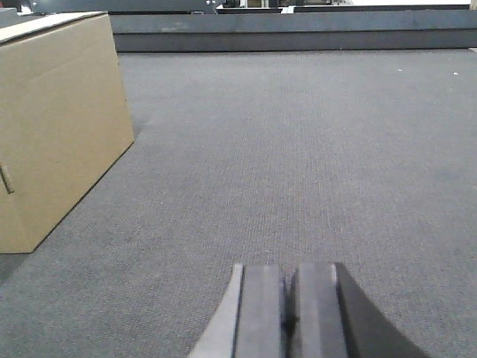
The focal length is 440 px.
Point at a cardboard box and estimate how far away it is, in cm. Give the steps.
Location: (53, 119)
Opposite edges: (66, 23), (66, 214)
Span in the image = 214 - 23 = 191 px
True span: about 18.0 cm
Depth = focal length * true span / span in the image = 440 * 18.0 / 191 = 41.5 cm
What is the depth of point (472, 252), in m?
0.344
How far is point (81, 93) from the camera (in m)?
0.440
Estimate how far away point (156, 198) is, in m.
0.439
